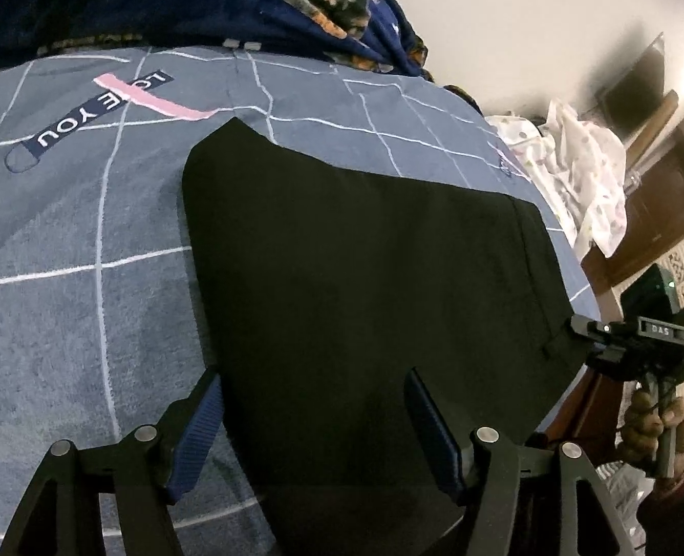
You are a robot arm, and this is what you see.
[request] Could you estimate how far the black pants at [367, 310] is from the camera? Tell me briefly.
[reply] From the viewpoint of this photo, the black pants at [367, 310] is 0.141 meters away.
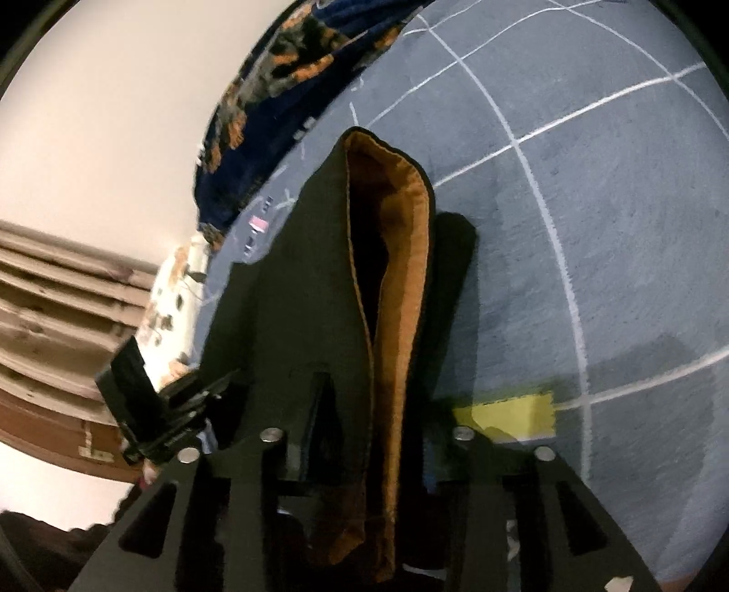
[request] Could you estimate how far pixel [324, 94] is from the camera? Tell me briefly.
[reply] From the viewpoint of this photo, pixel [324, 94] is 0.305 meters away.
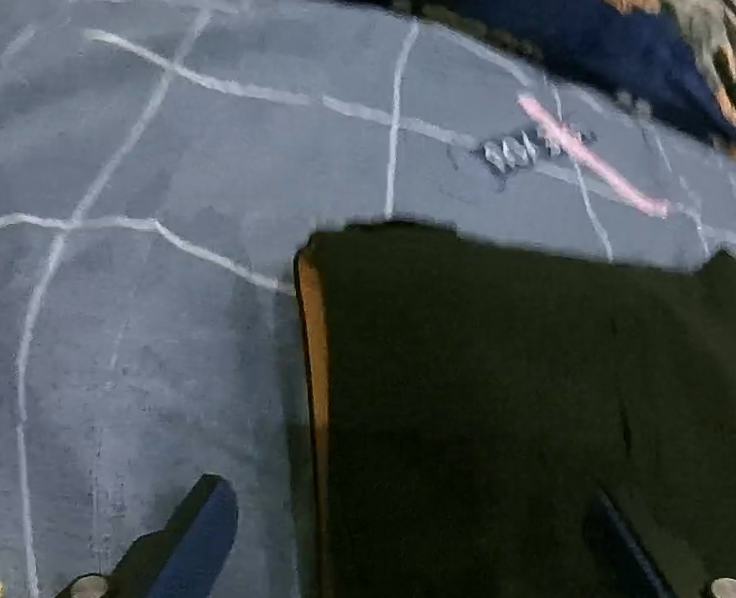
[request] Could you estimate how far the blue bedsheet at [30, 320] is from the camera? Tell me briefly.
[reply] From the viewpoint of this photo, the blue bedsheet at [30, 320] is 0.129 meters away.
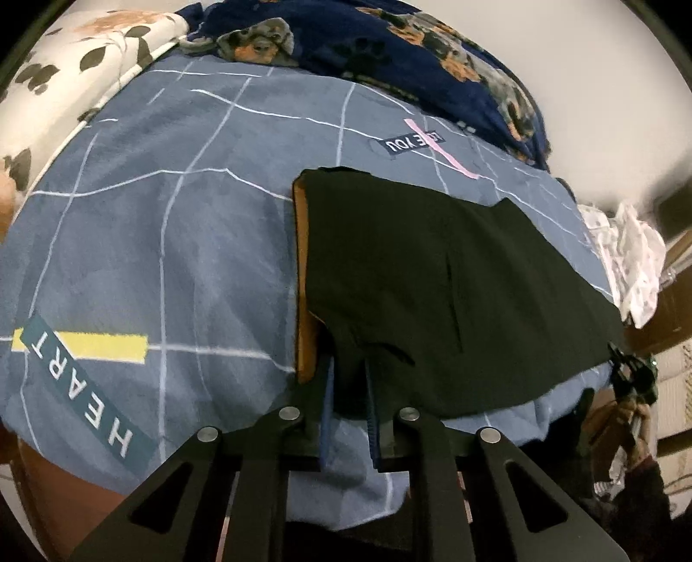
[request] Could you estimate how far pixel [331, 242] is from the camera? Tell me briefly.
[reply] From the viewpoint of this photo, pixel [331, 242] is 0.148 meters away.
